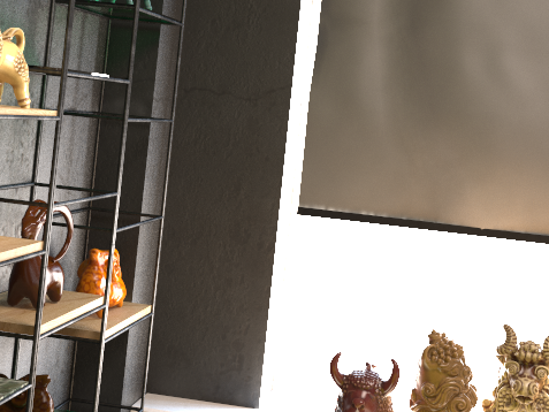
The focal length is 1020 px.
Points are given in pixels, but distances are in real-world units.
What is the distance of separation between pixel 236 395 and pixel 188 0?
1.50 meters

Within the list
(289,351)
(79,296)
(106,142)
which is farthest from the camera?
(289,351)

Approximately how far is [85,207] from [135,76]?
489 millimetres

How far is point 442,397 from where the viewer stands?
309 centimetres

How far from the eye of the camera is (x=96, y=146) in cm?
361

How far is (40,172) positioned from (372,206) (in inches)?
48.8

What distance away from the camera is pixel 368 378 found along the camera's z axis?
3.15 metres

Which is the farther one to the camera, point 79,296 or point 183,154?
point 183,154

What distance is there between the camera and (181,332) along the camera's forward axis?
3.94m

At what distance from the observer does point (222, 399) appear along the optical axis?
12.9 feet

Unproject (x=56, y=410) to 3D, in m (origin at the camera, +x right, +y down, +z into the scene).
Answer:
(-0.65, 0.60, 3.15)

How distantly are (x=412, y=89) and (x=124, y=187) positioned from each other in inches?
43.3

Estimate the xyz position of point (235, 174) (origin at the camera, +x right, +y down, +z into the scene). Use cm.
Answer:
(-15, -12, 386)

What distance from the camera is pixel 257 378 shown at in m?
3.90

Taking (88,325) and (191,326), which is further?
(191,326)

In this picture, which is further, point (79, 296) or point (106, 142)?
point (106, 142)

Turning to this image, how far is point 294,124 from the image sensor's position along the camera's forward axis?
3.93m

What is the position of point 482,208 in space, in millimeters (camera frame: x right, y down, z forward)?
(758, 10, 3689)

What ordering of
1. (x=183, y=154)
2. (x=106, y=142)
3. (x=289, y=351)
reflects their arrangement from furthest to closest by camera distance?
(x=289, y=351)
(x=183, y=154)
(x=106, y=142)

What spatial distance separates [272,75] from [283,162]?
33 cm

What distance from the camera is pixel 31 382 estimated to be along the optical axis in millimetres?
2634

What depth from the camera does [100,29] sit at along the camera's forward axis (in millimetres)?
3508

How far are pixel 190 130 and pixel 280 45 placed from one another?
471 mm
